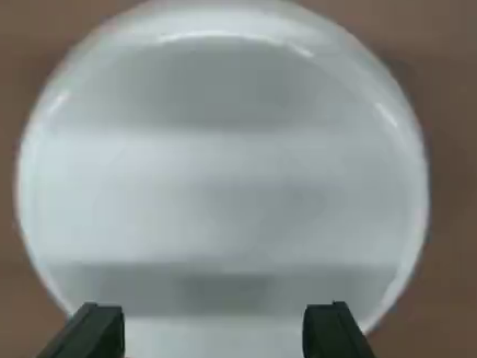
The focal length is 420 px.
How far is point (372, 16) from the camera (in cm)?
16.7
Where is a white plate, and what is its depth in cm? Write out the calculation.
Location: (224, 184)
Edge pixels: (15, 186), (428, 186)
Span in pixels = 428 - 15 = 413 px
Actual span ≈ 16.4 cm
Depth = focal length · actual span / span in pixels = 420 · 16.4 / 413 = 16.7 cm
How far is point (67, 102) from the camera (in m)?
0.155
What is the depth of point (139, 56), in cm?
14.9
